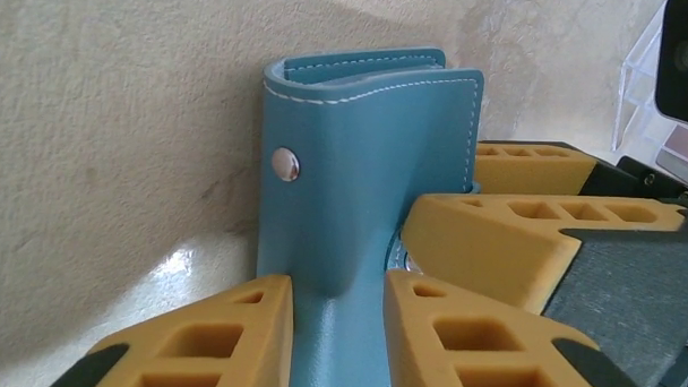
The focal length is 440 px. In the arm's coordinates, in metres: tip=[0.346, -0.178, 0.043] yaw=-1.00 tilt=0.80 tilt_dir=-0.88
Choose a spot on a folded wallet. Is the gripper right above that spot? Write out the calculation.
Folded wallet: pixel (364, 161)
Where the gripper would land: (332, 288)
Gap right in the picture ≈ 0.009 m
Gap up in the picture ≈ 0.027 m
Picture right, in the arm's axes = (cos(yaw), sin(yaw)) = (cos(-1.00), sin(-1.00)) = (0.540, -0.841)
Picture up, in the arm's axes = (-sin(yaw), cos(yaw)) = (0.841, 0.540)
Move = gap right · picture right + gap up · picture up = 0.009 · (0.540, -0.841) + 0.027 · (0.841, 0.540) = (0.028, 0.007) m
Target = tip + move = (0.346, -0.178) + (0.028, 0.007) = (0.374, -0.171) m
Distance to move = √(0.028² + 0.007²) = 0.029 m
Lined up (within 0.02 m)? 0.029 ≥ 0.02, so no
